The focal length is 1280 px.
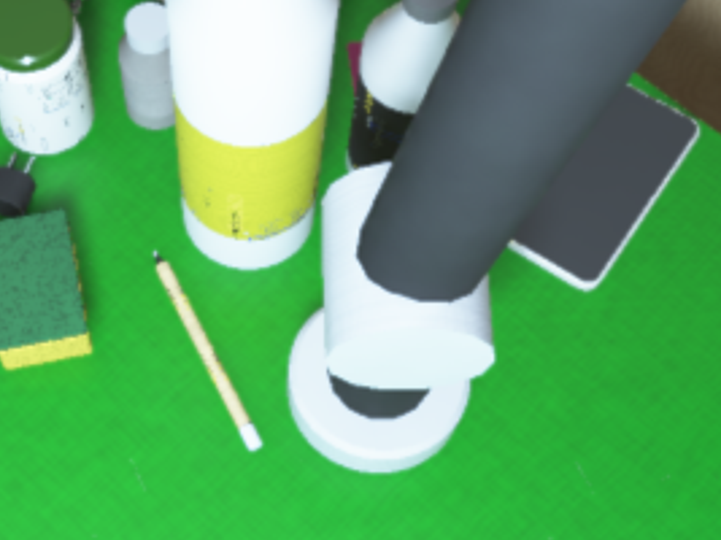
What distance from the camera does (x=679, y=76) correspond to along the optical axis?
1461mm

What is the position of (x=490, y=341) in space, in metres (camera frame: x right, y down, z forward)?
(0.061, 0.035, 0.629)

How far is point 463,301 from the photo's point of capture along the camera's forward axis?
62.1cm

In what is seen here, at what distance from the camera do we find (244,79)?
643mm

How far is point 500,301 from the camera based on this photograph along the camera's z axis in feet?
2.771

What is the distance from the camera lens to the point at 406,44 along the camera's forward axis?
0.737 meters

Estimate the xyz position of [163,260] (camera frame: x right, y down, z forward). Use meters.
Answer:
(-0.128, -0.006, 0.829)

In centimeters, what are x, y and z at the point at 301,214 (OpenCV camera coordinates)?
(-3.7, -3.5, 80.5)

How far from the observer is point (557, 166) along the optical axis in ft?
1.679

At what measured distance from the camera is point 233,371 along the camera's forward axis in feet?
2.649

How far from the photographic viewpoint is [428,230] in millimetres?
557

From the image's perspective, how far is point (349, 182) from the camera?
652 millimetres
